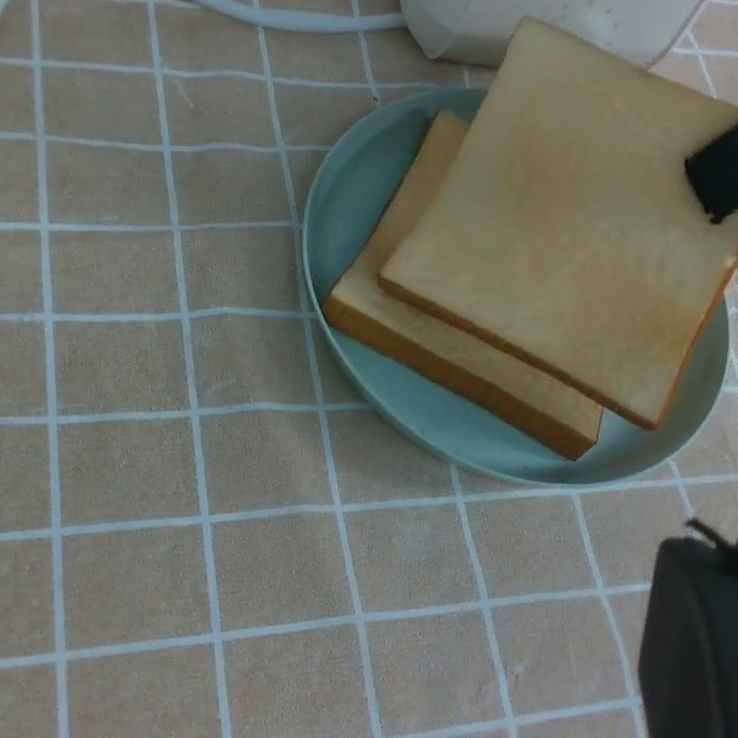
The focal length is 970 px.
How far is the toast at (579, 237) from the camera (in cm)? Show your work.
Real size: about 11.7 cm
Edge pixels: (516, 356), (664, 79)
Size in the image = sqrt((664 - 516)^2 + (356 - 79)^2) = 314 px
Depth = focal length * real size / size in the image = 970 * 11.7 / 314 = 36.1 cm
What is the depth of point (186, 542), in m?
0.322
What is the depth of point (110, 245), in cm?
36.3
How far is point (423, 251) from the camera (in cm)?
35.7
